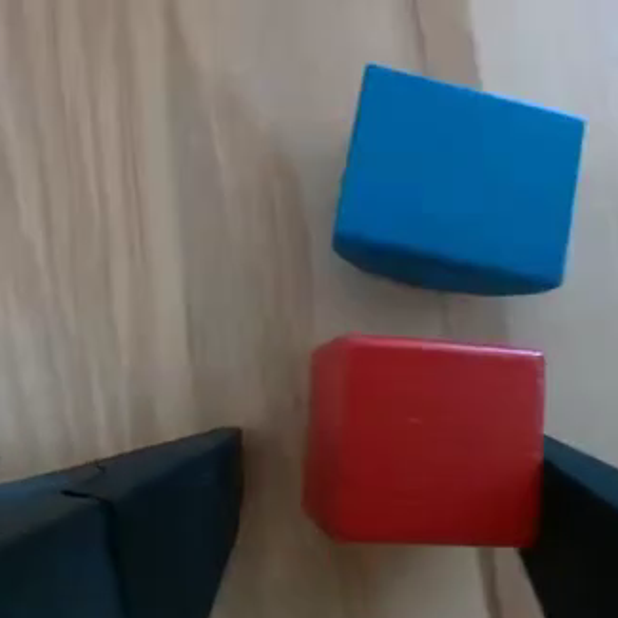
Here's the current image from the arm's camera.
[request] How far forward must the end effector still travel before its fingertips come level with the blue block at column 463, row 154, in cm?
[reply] 0.9
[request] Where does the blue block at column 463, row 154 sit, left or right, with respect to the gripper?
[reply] right
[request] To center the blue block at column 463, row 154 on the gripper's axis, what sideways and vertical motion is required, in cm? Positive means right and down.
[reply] (1.6, -5.1)
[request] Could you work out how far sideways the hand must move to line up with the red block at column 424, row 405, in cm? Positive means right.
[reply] 0.6
